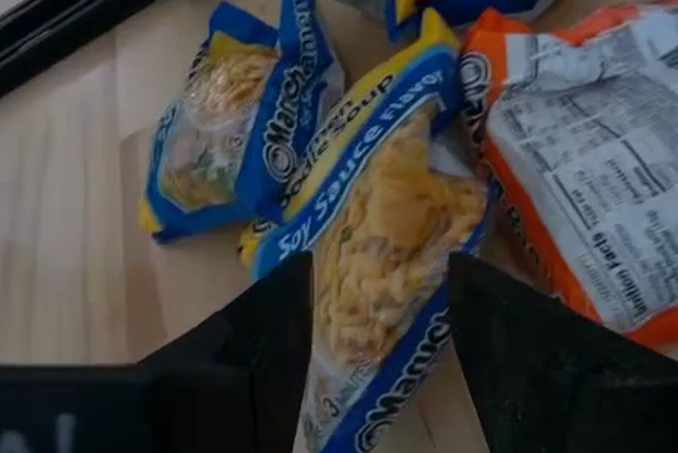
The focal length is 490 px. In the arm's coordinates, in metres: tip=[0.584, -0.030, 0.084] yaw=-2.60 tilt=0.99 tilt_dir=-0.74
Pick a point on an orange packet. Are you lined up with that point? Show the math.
Orange packet: at (644, 175)
Spot straight below the gripper: (409, 298)
Error right in the image ≈ 0.065 m
Error up in the image ≈ 0.034 m
Image right, in the arm's axes = (cos(yaw), sin(yaw)) = (cos(-2.60), sin(-2.60)) = (-0.857, -0.516)
Image up, in the arm's axes = (-sin(yaw), cos(yaw)) = (0.516, -0.857)
Move = error right * image right + error up * image up = 0.065 * (-0.857, -0.516) + 0.034 * (0.516, -0.857) = (-0.038, -0.063) m
Target = tip + move = (0.584, -0.030) + (-0.038, -0.063) = (0.546, -0.093) m
Length of the move = sqrt((-0.038)^2 + (-0.063)^2) = 0.074 m
Lined up (within 0.02 m)? 0.074 >= 0.02, so no
